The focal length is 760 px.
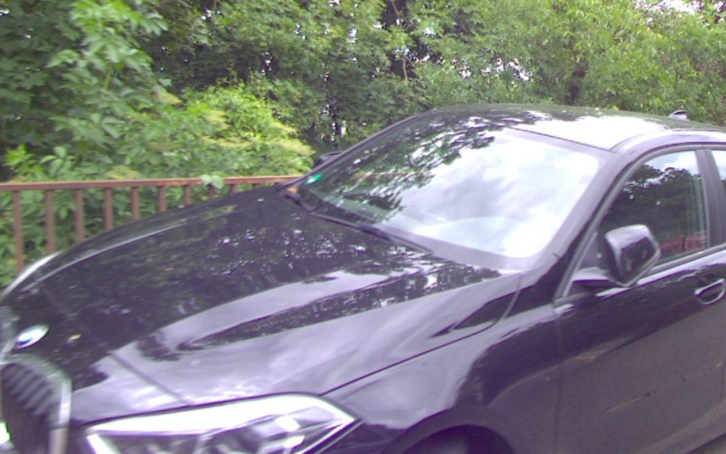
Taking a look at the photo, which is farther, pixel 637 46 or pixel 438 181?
pixel 637 46

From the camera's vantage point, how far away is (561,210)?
4558 millimetres

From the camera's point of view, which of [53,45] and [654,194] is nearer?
[654,194]

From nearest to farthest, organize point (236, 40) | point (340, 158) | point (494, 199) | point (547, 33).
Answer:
point (340, 158) < point (494, 199) < point (547, 33) < point (236, 40)

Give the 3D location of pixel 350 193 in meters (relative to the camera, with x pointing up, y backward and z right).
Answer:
(0.16, -3.67, -0.06)

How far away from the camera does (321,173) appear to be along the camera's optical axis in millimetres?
3497

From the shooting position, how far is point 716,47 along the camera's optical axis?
11081 millimetres

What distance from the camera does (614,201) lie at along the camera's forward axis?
3420 mm

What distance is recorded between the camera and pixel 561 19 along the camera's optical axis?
31.1ft

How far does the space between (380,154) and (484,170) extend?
784 mm

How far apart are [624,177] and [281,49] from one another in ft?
29.9

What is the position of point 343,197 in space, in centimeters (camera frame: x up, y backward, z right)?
(13, -351, -9)

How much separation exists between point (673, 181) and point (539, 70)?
8.09 m

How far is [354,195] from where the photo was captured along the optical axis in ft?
11.3

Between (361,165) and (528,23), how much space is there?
25.5 ft

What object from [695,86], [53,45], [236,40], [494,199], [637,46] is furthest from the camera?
[236,40]

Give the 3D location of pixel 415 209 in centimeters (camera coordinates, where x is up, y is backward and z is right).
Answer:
(9, -403, 28)

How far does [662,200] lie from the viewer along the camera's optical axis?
3258 millimetres

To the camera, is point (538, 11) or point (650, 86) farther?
point (650, 86)

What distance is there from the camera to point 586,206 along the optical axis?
179 inches

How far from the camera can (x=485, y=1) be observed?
379 inches

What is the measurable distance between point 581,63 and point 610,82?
1.26 m

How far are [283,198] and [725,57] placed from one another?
33.8ft
